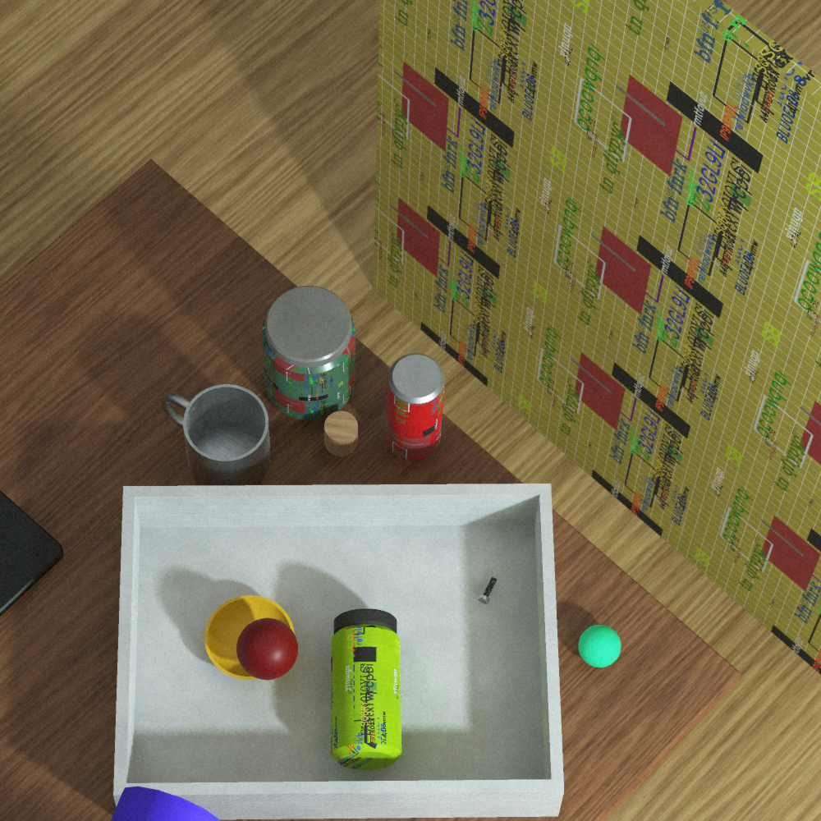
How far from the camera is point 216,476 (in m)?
2.585

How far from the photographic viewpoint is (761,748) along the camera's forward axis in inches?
130.61

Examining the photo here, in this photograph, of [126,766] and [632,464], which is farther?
[632,464]

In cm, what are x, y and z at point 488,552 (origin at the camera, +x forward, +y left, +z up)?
(260.1, -7.5, -13.6)

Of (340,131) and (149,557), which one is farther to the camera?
(340,131)

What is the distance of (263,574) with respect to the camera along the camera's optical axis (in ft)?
8.483

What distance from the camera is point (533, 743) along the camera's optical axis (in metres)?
2.518

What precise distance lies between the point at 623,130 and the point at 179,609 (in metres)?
0.675

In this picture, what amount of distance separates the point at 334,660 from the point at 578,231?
71.4 cm

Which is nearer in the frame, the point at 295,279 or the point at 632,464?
the point at 632,464

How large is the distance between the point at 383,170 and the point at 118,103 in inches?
22.04

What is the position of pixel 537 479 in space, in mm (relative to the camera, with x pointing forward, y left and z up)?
(3467, -161, -88)

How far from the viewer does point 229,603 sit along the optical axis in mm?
2550

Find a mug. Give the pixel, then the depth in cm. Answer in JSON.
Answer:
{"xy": [223, 434], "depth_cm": 264.7}

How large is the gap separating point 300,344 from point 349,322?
0.052 meters

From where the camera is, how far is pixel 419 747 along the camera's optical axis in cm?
251.4

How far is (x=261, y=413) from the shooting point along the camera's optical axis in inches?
102.03

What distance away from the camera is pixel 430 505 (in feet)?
8.425
